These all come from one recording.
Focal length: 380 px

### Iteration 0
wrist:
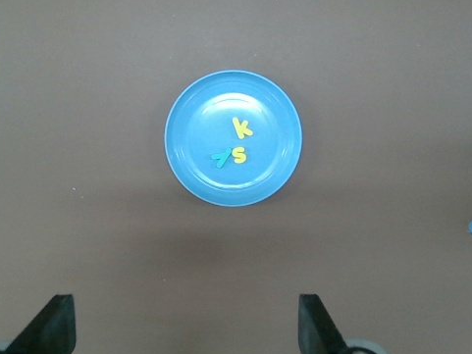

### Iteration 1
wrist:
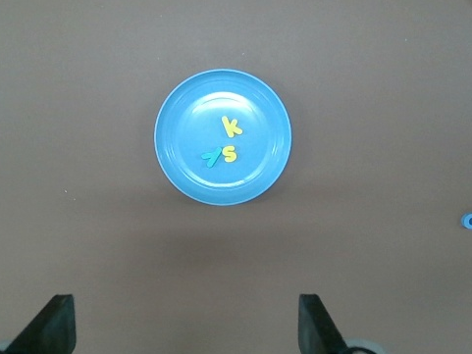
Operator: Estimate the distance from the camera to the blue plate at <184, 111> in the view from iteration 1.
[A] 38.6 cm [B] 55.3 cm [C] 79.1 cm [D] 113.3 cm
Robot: [B]
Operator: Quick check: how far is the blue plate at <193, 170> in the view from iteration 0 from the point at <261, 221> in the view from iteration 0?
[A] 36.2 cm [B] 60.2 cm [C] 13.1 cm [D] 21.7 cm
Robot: [C]
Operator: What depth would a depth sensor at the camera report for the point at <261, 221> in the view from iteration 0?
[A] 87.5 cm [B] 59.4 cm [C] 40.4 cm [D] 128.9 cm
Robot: [B]
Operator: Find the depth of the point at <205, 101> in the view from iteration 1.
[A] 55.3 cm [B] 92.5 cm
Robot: [A]
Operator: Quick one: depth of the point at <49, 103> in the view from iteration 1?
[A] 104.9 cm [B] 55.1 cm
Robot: [B]
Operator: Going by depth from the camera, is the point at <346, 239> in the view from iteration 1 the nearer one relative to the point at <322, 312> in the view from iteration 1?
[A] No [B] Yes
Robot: [A]
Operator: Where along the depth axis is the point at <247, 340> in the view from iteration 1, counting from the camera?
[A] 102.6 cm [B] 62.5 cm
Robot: [B]
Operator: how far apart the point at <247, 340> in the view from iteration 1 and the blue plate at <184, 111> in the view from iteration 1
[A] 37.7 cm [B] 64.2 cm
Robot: [A]
